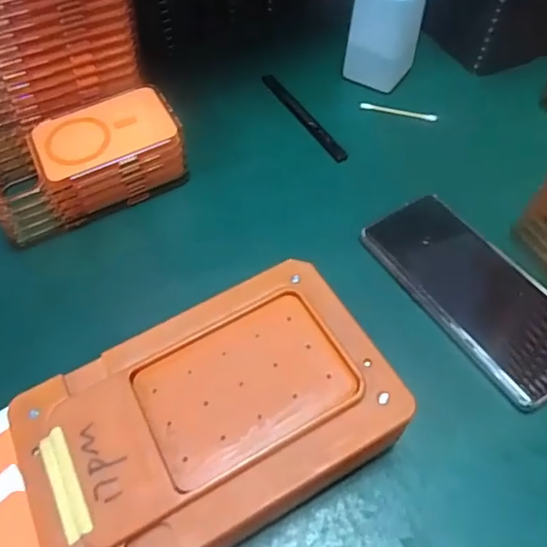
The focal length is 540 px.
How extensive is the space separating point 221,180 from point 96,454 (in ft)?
0.887

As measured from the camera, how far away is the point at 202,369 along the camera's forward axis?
31.4 cm

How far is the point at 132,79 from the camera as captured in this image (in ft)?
1.509

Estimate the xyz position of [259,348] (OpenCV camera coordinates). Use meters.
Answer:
(-0.010, 0.041, 0.321)

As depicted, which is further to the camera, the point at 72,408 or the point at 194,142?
the point at 194,142

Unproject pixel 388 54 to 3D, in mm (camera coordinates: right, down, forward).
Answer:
(111, -214, 516)

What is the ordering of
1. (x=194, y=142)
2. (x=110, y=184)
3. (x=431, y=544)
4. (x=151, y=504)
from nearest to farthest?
(x=151, y=504) < (x=431, y=544) < (x=110, y=184) < (x=194, y=142)

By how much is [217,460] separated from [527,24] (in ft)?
1.540

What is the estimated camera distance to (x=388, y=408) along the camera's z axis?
0.310 m

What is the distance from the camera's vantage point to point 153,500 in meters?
0.278

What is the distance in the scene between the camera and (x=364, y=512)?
34.5 centimetres

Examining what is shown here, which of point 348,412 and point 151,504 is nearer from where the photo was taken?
point 151,504

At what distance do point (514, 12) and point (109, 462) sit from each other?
0.498 m

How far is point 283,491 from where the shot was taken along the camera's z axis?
0.286 meters

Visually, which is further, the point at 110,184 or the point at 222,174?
the point at 222,174

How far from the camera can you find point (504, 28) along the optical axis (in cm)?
50.8

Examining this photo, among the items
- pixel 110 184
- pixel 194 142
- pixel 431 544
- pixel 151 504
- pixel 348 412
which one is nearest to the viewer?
pixel 151 504

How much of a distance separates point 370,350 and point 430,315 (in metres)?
0.103

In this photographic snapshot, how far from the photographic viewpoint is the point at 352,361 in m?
0.320

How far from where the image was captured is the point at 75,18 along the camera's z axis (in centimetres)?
39.3

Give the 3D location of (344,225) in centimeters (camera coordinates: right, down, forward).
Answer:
(6.2, -4.6, 49.8)

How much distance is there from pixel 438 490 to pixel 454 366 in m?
0.078

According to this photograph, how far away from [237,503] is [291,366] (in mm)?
75
